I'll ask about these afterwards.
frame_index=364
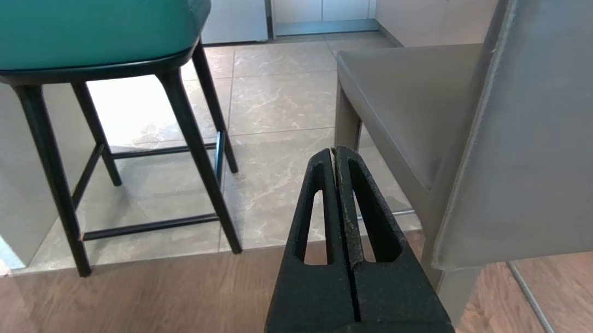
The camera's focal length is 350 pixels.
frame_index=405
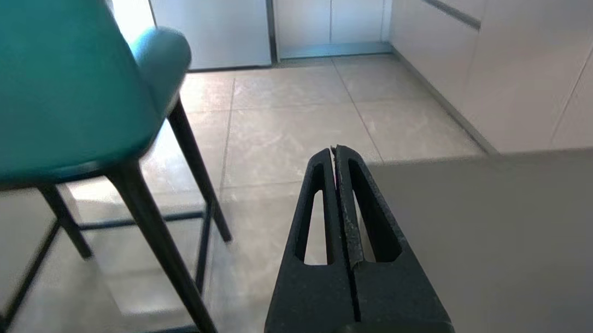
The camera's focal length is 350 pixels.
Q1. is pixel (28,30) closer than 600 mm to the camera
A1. Yes

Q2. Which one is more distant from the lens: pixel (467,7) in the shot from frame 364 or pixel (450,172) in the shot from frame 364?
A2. Pixel (467,7) in the shot from frame 364, I'd say.

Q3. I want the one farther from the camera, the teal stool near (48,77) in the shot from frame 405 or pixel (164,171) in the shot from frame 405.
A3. pixel (164,171) in the shot from frame 405

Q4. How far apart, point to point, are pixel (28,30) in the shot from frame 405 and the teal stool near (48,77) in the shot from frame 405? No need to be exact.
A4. approx 46 mm

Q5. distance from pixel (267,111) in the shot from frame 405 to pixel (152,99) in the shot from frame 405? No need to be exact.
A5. 1217 mm

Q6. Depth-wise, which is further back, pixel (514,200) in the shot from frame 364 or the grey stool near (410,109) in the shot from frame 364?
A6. That's the grey stool near (410,109) in the shot from frame 364.

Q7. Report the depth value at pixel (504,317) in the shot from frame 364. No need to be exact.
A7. That's 780 mm.

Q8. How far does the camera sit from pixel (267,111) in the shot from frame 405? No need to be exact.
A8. 1668 mm or so.

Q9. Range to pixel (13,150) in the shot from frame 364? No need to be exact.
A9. It's roughly 932 mm from the lens.

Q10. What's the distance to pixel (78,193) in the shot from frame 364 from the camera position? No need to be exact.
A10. Its depth is about 897 mm.

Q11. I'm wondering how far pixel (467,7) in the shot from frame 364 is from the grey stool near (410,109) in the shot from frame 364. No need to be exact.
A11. approx 1151 mm

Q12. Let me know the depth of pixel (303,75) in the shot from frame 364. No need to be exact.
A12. 1877 mm.

